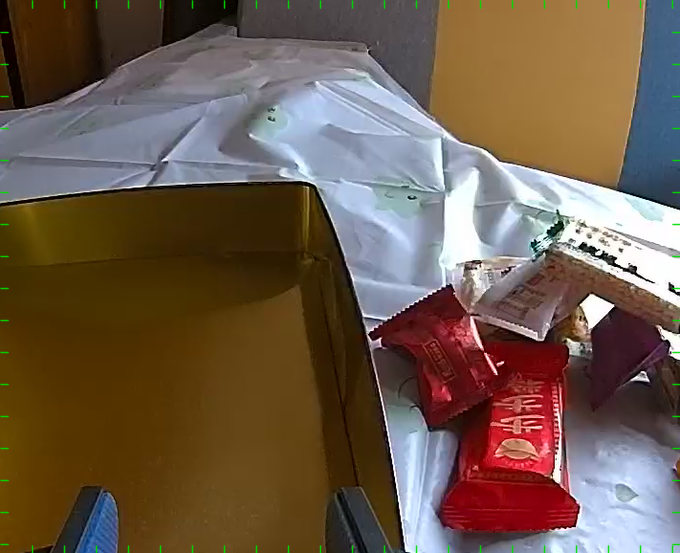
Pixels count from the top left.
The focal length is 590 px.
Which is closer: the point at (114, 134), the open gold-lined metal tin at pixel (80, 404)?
open gold-lined metal tin at pixel (80, 404)
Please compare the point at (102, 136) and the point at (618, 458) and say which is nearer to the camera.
point at (618, 458)
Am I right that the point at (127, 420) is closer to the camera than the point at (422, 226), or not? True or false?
True
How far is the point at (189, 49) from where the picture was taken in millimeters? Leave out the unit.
901
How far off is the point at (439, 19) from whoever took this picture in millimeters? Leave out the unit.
975
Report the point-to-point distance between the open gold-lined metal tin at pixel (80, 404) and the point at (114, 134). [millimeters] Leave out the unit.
356
